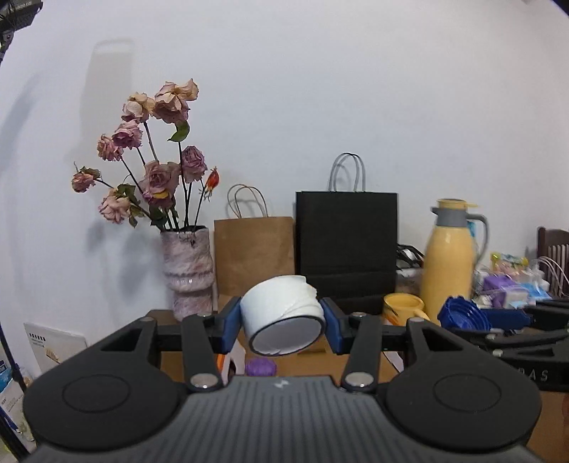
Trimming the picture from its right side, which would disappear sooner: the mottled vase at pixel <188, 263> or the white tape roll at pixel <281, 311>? the white tape roll
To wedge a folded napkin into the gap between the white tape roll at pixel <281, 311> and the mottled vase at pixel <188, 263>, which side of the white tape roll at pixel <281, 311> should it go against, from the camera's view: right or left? left
